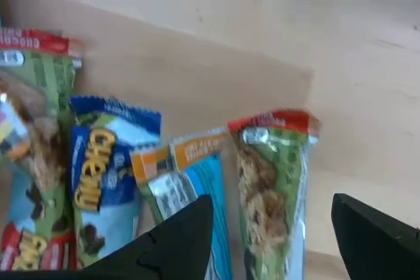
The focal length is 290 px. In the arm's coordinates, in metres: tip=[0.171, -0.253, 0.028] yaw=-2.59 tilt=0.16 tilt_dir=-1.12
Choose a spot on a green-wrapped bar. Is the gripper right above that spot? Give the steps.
Green-wrapped bar: pixel (276, 170)
Going straight down, the gripper lands at: (275, 195)
Error right in the picture: about 0.000 m
Error up in the picture: about 0.010 m
Picture right, in the arm's axes = (cos(yaw), sin(yaw)) = (cos(-2.59), sin(-2.59)) = (-0.852, -0.524)
Picture up, in the arm's axes = (-sin(yaw), cos(yaw)) = (0.524, -0.852)
Move = error right * picture right + error up * picture up = 0.000 * (-0.852, -0.524) + 0.010 * (0.524, -0.852) = (0.005, -0.009) m
New position = tip + move = (0.171, -0.253) + (0.005, -0.009) = (0.176, -0.262) m
Distance to move = sqrt(0.005^2 + (-0.009)^2) = 0.010 m
Lined up (within 0.02 m)? 0.010 < 0.02, so yes
